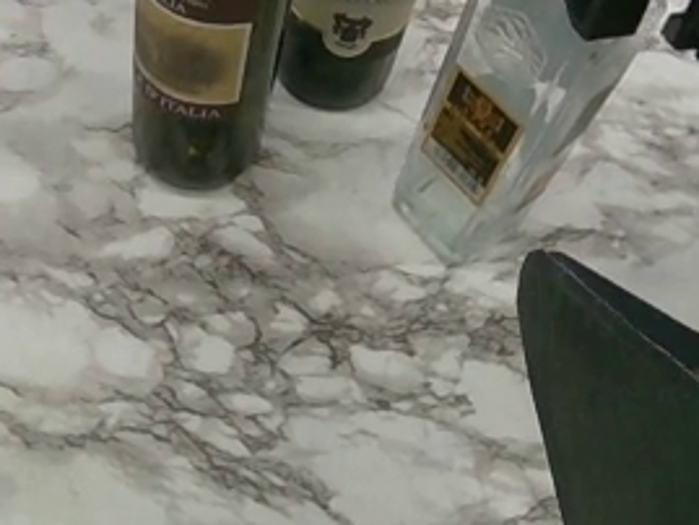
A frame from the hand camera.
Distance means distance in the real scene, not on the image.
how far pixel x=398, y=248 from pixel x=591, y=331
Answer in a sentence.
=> My estimate is 18 in.
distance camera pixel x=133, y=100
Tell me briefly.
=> 21 in or so.
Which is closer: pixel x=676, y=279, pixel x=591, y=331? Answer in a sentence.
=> The closer one is pixel x=591, y=331.
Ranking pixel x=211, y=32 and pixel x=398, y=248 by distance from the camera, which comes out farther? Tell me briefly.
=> Looks like pixel x=398, y=248.
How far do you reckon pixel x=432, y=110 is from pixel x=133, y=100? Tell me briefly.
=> About 6 in.
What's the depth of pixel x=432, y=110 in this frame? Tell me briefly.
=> Around 20 in.
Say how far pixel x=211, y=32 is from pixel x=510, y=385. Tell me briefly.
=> Looks like 10 in.
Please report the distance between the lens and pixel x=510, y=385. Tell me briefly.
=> About 22 in from the camera.
